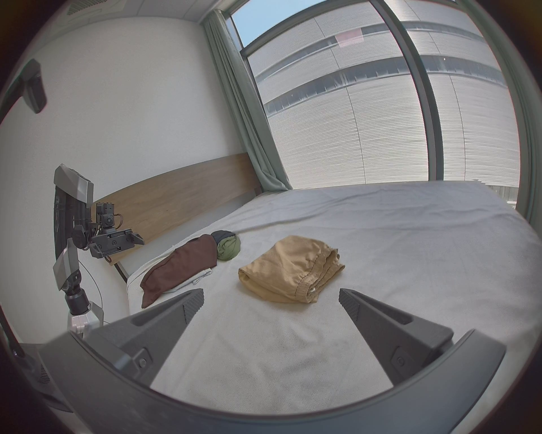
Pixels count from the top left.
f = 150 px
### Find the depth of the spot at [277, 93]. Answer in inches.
44.0 in

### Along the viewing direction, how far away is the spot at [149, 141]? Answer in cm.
79.0 cm

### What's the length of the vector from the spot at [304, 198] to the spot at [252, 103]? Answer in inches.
40.2 in

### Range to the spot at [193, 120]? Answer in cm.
105.1 cm

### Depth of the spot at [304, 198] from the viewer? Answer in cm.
104.3 cm

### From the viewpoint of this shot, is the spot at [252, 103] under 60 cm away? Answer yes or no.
no

